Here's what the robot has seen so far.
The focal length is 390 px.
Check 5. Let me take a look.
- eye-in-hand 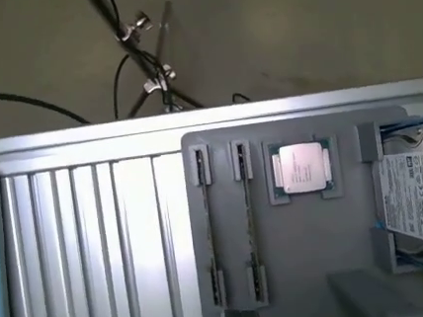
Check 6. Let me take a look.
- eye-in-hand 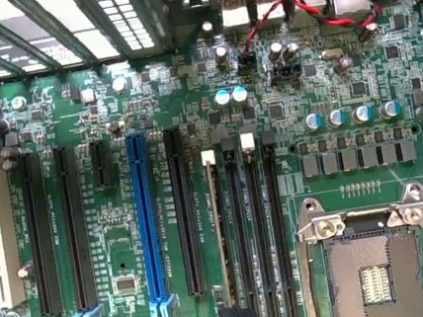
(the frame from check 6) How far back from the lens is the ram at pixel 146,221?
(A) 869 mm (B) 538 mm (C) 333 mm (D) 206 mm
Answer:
D
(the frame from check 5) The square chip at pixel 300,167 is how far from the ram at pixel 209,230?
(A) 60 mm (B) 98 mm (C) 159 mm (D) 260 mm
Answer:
B
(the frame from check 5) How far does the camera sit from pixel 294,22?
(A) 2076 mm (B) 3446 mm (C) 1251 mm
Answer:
C
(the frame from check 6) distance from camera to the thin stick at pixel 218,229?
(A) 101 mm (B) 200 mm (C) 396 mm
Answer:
B
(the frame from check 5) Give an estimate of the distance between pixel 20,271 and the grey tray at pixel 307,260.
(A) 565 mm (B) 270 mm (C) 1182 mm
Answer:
B
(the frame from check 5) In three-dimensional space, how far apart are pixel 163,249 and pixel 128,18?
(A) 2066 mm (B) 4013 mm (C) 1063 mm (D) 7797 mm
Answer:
C
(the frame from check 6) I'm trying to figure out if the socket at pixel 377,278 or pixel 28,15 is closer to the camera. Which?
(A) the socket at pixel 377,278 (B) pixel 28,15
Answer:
B
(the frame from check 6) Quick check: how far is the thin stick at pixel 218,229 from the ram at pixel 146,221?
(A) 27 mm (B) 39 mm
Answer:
B
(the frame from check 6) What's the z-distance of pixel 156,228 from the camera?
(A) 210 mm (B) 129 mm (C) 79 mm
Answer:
A
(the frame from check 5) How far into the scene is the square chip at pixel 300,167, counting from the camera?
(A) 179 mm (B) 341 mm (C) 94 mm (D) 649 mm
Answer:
B
